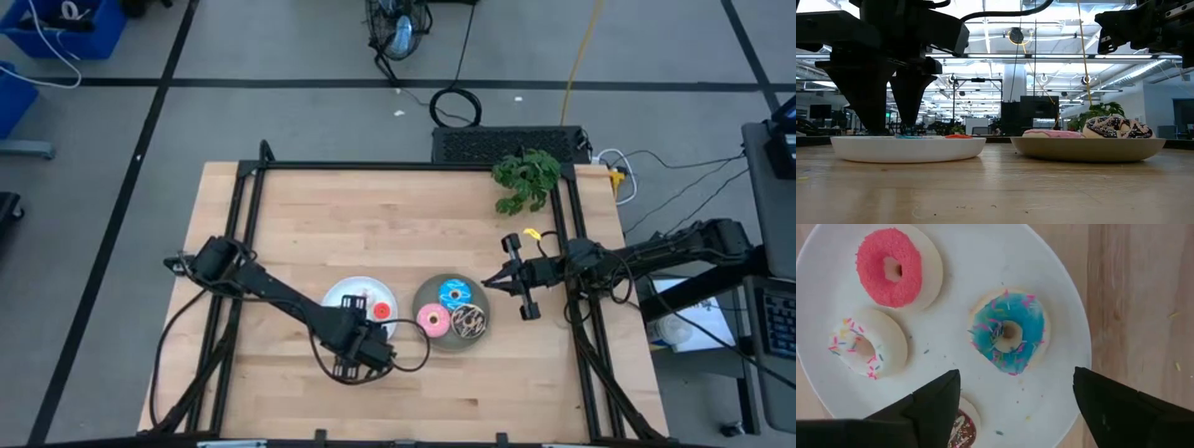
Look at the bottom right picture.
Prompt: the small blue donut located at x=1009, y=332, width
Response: roughly 43 millimetres

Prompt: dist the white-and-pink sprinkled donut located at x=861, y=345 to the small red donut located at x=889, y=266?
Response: About 62 millimetres, straight-line.

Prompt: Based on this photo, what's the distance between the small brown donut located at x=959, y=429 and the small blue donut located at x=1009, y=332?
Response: Around 84 millimetres, point to point.

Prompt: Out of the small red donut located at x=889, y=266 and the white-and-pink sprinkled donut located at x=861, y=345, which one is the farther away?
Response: The white-and-pink sprinkled donut is further.

